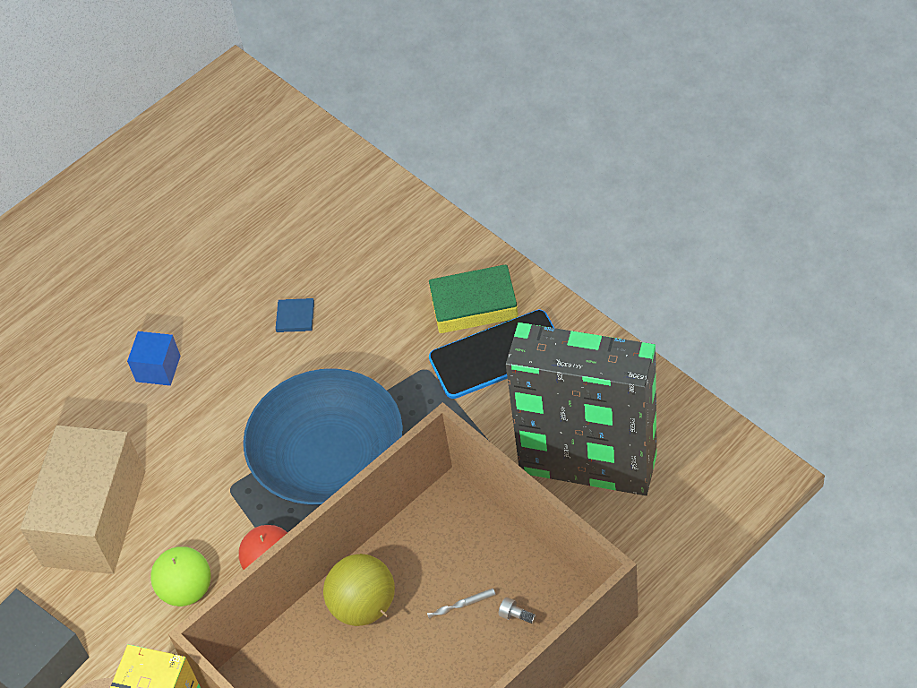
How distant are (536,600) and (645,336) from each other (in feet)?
3.946

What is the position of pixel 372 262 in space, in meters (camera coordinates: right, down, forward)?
(-0.111, -0.104, 2.344)

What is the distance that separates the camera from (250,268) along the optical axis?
7.735 ft

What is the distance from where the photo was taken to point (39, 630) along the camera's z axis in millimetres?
2010

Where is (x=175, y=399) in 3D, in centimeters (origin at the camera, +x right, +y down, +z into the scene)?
(-34.9, 6.8, 224.8)

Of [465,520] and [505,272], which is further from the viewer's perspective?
[505,272]

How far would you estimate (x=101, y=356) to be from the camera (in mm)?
2297

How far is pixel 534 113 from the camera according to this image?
350.4cm

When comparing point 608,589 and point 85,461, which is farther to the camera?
point 85,461

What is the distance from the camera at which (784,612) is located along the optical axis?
2.847 m

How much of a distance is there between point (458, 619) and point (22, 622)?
0.483m

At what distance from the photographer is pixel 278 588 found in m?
2.017

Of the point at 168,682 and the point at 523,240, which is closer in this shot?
the point at 168,682

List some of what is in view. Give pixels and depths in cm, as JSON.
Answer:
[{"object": "phone", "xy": [479, 356], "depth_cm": 223.0}, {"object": "tile", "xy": [295, 315], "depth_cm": 229.6}]

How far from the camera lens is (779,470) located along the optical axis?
210.9 cm

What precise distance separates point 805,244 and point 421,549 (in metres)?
1.409

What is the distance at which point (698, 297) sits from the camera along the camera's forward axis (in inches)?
126.52

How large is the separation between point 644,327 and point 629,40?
2.290ft
